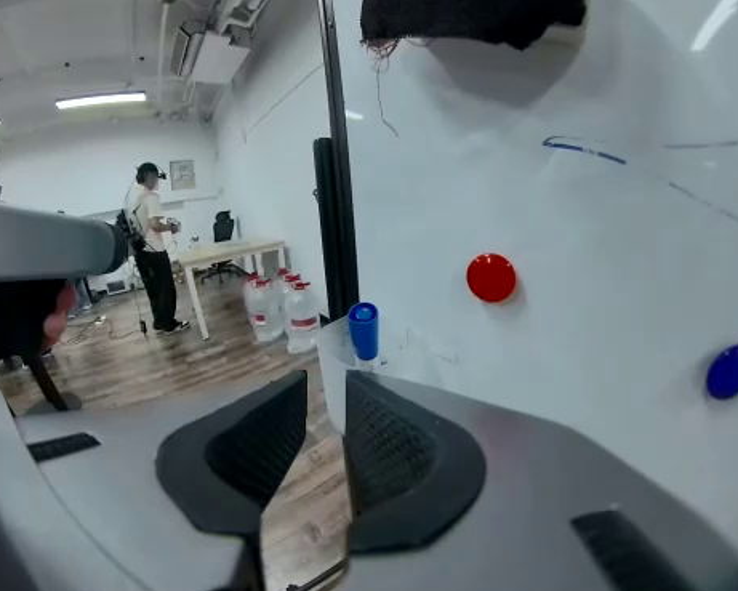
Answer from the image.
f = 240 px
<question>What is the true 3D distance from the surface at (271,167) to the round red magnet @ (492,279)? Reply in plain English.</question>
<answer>Approximately 2.68 metres.</answer>
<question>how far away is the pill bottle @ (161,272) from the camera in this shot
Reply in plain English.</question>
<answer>This photo doesn't show any pill bottle.</answer>
